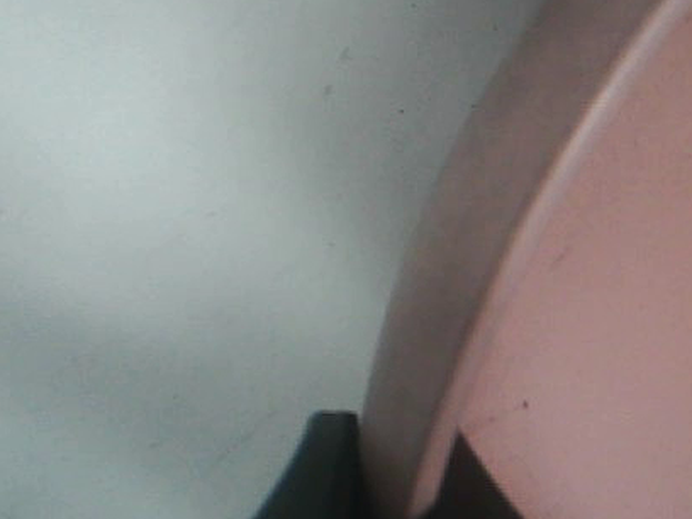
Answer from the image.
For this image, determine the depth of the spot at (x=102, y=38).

About 19.2 cm from the camera.

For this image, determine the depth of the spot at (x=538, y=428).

About 12.8 cm from the camera.

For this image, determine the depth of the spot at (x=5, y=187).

About 19.5 cm from the camera.

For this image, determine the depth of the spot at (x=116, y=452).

About 23.0 cm from the camera.

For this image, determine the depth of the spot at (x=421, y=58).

About 22.6 cm from the camera.

